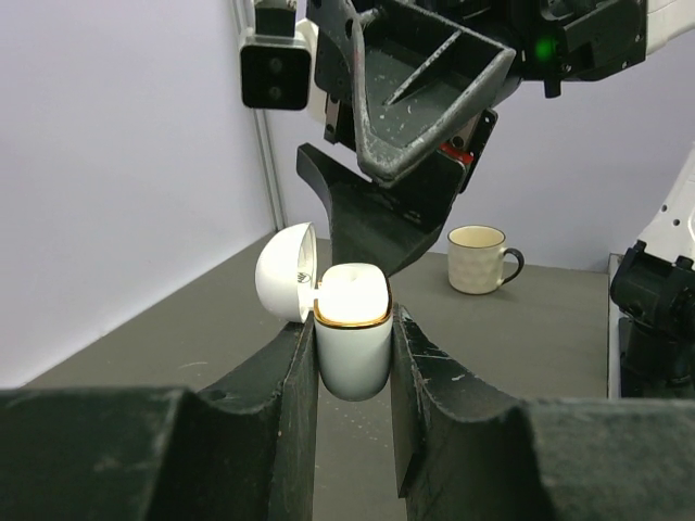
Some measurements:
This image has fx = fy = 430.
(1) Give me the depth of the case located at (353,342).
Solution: I'd say 11.0 centimeters.
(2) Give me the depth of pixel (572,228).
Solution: I'd say 76.3 centimeters.
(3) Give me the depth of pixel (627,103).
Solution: I'd say 64.9 centimeters.
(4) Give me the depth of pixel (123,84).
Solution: I'd say 68.9 centimeters.
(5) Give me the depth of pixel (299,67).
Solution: I'd say 25.5 centimeters.
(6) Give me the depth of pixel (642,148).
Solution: I'd say 66.5 centimeters.
